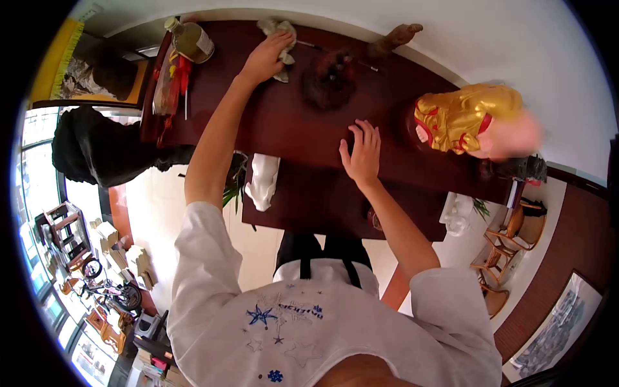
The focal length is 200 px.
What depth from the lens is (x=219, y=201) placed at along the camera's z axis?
305mm

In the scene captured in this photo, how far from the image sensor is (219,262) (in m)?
0.225

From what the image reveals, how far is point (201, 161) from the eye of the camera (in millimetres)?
298

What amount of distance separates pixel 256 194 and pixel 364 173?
328 mm

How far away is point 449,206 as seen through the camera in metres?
0.915

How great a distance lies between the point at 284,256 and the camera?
724 mm

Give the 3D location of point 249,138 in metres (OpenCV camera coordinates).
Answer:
(-0.223, -0.147, 0.584)

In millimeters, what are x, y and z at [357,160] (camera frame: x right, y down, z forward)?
(90, -63, 490)

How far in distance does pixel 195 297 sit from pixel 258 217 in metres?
0.655

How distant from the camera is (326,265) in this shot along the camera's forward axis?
61.0 centimetres

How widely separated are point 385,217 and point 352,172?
0.141 meters

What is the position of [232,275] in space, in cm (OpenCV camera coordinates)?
(-12.8, 13.1, 24.5)

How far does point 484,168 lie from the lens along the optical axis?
0.550 m

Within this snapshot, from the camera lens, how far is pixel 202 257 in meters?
0.209

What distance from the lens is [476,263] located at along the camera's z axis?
207.2 centimetres
